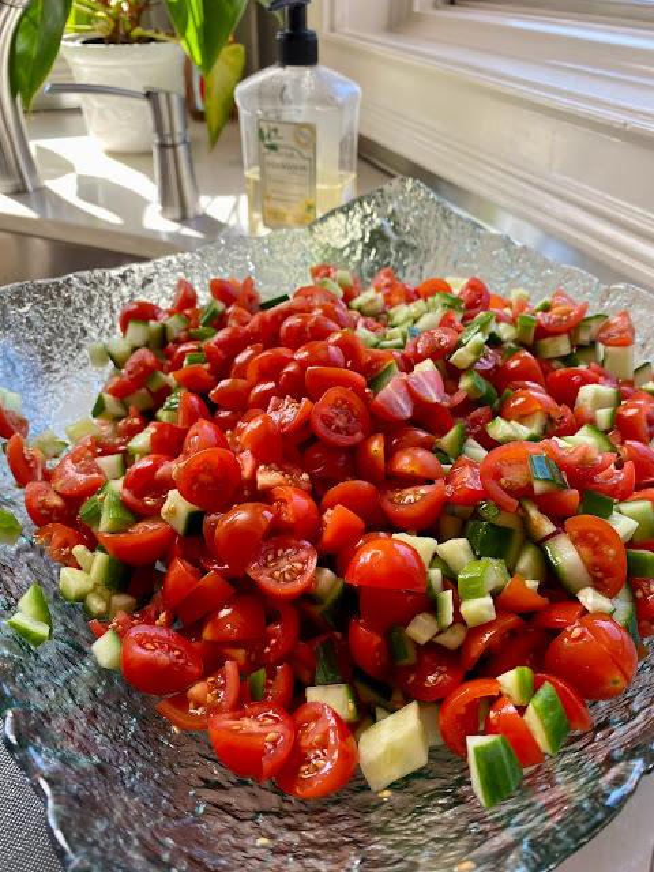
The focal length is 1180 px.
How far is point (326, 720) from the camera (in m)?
0.566
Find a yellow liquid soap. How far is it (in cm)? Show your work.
Pixel: (296, 206)
Endpoints: (248, 211), (356, 191)
Size in the image = √((356 - 248)² + (211 - 191)²) = 110 px
Physical size ≈ 8.8 cm
Distance = focal length × physical size / size in the image = 1180 × 8.8 / 110 = 94.4 cm
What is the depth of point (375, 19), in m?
1.081
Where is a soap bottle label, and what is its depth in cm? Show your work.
Pixel: (288, 173)
Endpoints: (285, 121), (289, 226)
Size in the image = √((289 - 285)² + (226 - 121)²) = 105 px
Physical size ≈ 8.2 cm
Distance = focal length × physical size / size in the image = 1180 × 8.2 / 105 = 92.2 cm
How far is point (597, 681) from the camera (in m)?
0.568
